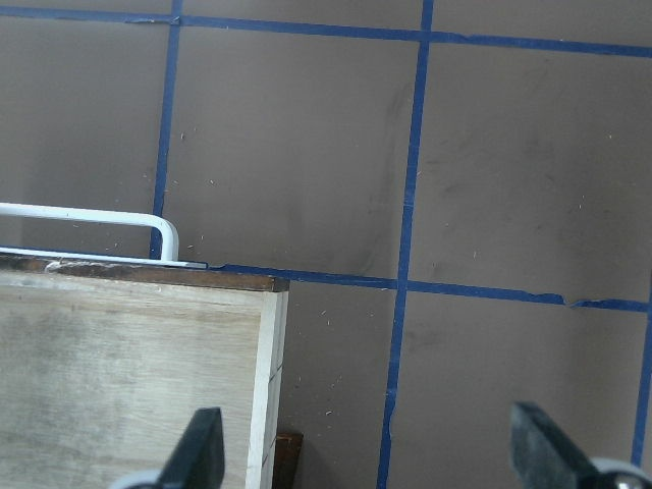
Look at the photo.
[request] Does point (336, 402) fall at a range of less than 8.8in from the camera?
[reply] nope
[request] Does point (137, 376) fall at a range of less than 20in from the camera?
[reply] yep
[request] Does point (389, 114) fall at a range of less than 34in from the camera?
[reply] yep
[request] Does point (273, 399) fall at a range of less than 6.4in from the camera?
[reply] nope
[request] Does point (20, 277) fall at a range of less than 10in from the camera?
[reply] nope
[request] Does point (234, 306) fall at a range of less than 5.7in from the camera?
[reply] nope
